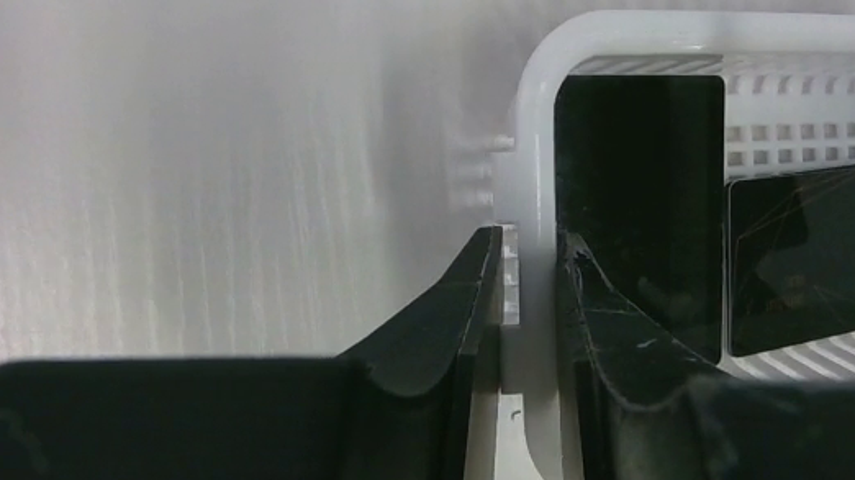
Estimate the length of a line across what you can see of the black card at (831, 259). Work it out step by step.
Physical size ≈ 5.1 cm
Endpoints: (819, 171), (841, 331)
Size in pixels = sqrt((841 - 819)^2 + (331 - 171)^2) = 162 px
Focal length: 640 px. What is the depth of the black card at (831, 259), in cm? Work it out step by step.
Depth = focal length * physical size / size in pixels = 640 * 5.1 / 162 = 20.1 cm
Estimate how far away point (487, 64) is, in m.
0.168
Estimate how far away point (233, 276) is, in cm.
14.7
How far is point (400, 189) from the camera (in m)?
0.160
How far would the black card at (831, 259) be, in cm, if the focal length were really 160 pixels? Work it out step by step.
Depth = focal length * physical size / size in pixels = 160 * 5.1 / 162 = 5.0 cm
